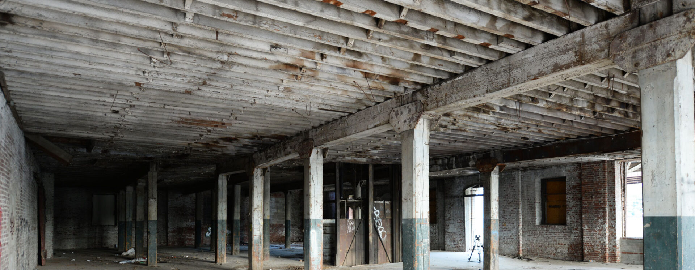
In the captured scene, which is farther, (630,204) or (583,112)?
(630,204)

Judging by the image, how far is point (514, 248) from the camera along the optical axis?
18.1 meters

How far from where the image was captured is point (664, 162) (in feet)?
13.7

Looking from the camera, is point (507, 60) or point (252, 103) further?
point (252, 103)

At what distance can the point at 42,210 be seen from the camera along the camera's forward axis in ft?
54.3

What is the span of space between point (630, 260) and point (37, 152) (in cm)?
1802

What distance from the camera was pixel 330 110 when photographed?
29.1 ft

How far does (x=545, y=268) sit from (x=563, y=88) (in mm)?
8476

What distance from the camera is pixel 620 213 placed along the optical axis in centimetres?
1512

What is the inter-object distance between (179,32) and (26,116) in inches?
229

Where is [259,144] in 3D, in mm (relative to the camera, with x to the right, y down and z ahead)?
(-2312, 257, 12812)

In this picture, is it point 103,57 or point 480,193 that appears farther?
point 480,193

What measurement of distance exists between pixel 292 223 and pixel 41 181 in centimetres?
1464

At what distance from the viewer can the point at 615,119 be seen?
31.1ft

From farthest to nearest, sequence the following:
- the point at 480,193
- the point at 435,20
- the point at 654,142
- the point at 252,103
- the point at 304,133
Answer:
1. the point at 480,193
2. the point at 304,133
3. the point at 252,103
4. the point at 435,20
5. the point at 654,142

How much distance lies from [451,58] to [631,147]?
669cm

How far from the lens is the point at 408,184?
23.9 ft

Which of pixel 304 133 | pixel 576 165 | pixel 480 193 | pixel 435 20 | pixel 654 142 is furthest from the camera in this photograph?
pixel 480 193

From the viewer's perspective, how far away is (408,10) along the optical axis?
4.93 metres

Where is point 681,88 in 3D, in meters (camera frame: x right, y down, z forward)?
(2.88, -0.40, 4.18)

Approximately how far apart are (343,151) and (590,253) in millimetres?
8727

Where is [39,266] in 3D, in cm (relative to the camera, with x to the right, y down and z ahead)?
(-998, 429, 1578)

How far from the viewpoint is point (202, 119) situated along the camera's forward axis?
377 inches
